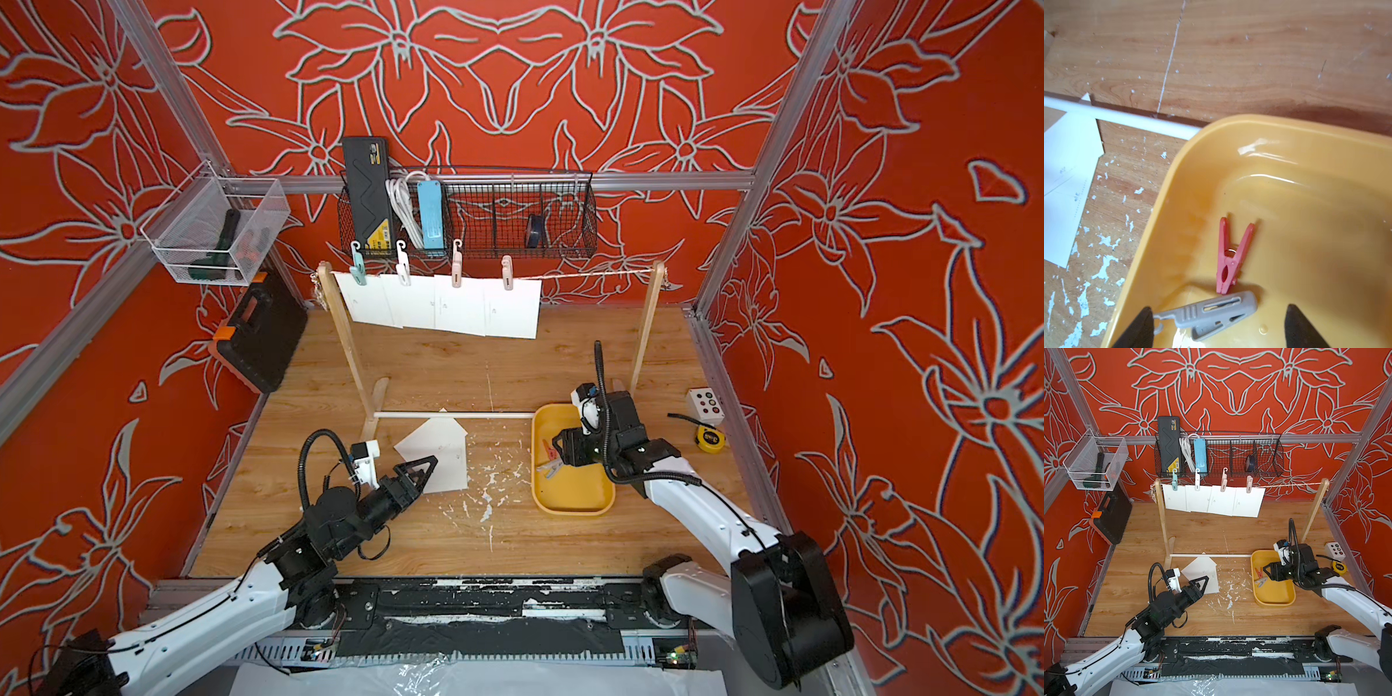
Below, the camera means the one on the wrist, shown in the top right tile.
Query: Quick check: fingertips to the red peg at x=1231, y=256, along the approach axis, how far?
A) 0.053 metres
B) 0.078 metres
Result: B)
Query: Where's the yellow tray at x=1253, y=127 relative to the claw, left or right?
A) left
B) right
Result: B)
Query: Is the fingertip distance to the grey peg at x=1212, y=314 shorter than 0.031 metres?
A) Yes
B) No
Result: B)
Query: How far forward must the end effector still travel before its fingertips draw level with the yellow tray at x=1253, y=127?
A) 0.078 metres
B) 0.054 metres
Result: A)
